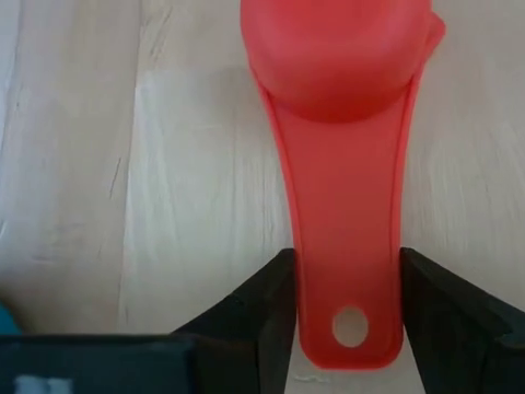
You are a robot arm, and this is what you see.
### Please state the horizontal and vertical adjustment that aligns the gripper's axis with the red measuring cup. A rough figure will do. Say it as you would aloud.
Zero centimetres left, six centimetres up

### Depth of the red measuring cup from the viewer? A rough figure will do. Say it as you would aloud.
Nine centimetres

